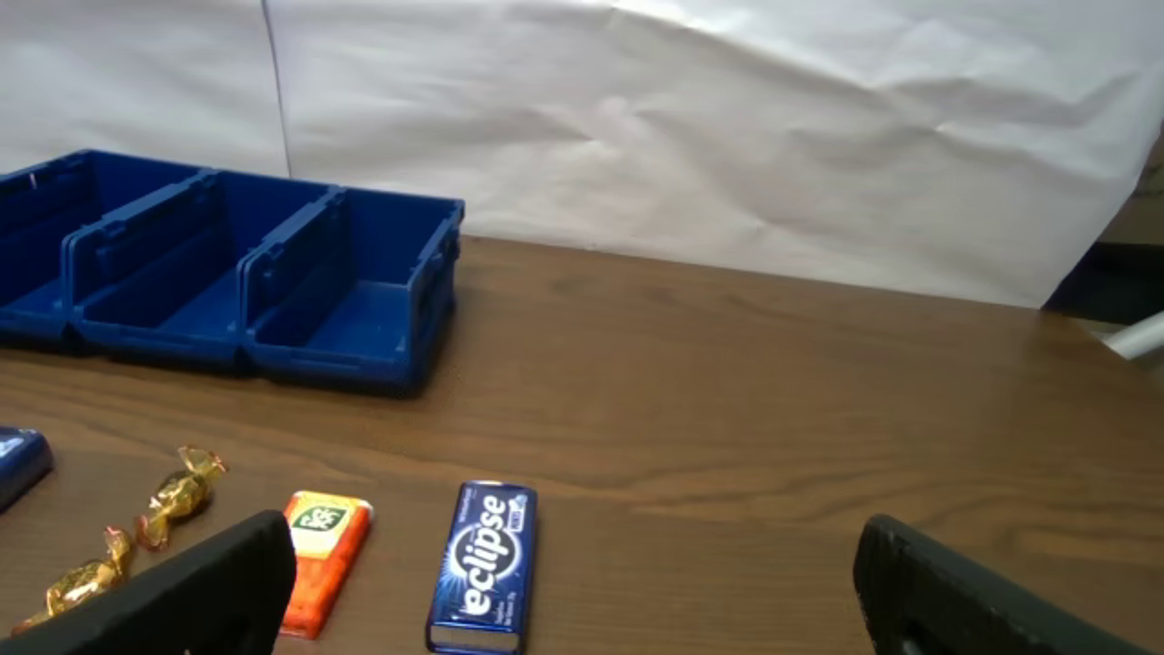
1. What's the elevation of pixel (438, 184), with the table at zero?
Its height is 0.055 meters.
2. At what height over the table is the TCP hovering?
The tips are 0.166 meters up.
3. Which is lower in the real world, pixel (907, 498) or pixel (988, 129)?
Pixel (907, 498) is lower.
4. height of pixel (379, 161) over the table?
Its height is 0.070 meters.
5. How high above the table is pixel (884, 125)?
Its height is 0.165 meters.
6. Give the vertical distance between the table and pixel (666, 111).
It's 0.151 meters up.
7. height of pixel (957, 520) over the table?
Its height is 0.000 meters.
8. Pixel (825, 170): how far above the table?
Its height is 0.117 meters.
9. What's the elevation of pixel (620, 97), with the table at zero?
It's 0.157 meters up.
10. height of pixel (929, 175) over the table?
It's 0.126 meters up.
